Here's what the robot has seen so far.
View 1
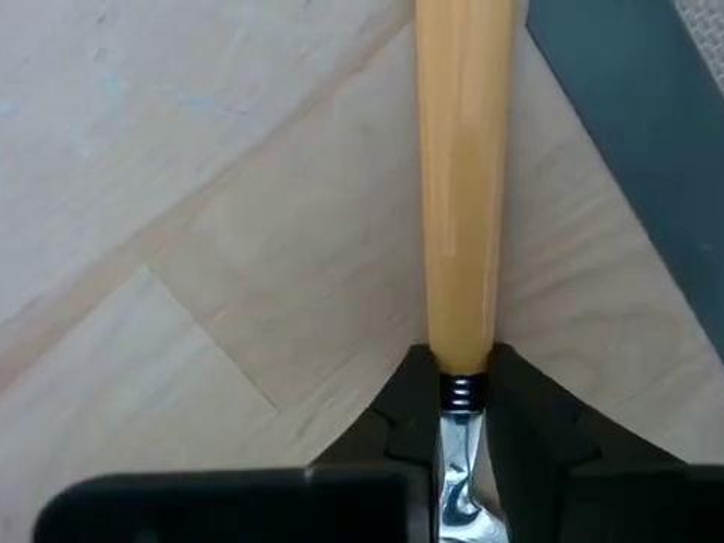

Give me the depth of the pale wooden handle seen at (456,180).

Around 4 inches

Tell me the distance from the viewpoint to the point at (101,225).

Around 5 inches

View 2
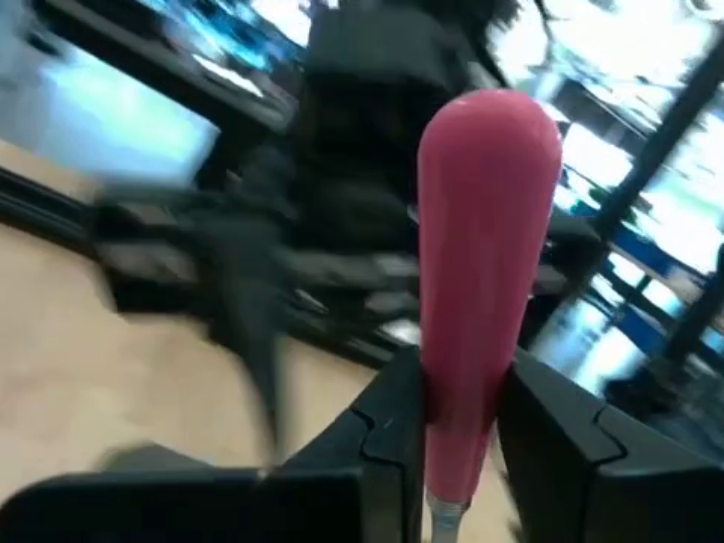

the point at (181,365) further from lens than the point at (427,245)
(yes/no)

Yes

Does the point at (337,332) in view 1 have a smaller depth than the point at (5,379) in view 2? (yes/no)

Yes

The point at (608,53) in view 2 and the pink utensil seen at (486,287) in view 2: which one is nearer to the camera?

The pink utensil seen at (486,287) in view 2

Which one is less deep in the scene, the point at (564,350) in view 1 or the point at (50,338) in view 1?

The point at (564,350) in view 1

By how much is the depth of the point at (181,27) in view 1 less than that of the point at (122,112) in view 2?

124 inches

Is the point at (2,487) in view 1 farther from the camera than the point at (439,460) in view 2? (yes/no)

Yes

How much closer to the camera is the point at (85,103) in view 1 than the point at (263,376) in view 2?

1 inch

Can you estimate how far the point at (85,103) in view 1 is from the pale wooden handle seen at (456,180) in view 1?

Around 3 inches

